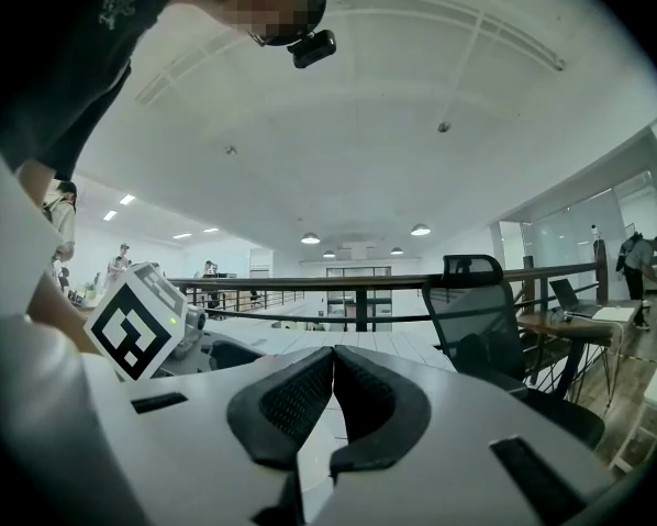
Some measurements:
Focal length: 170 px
Q: So how far away from us is the spot at pixel <441, 308> in this picture?
A: The spot at pixel <441, 308> lies at roughly 0.6 metres from the camera.
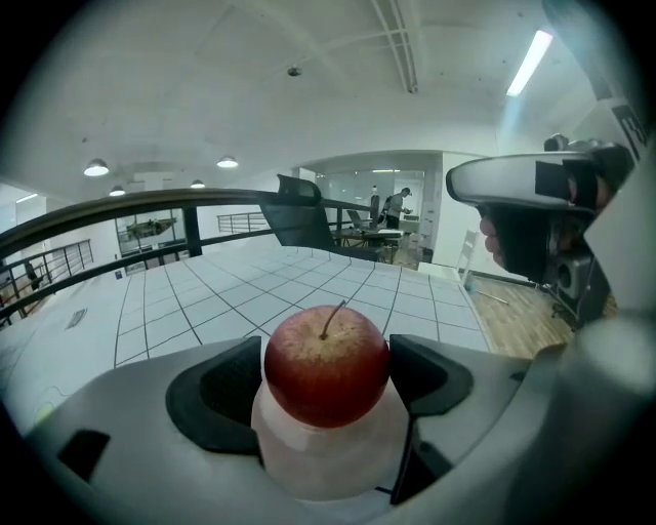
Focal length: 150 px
Q: So how far away from us is the spot at pixel <449, 308> in this picture?
A: The spot at pixel <449, 308> lies at roughly 0.2 metres from the camera.
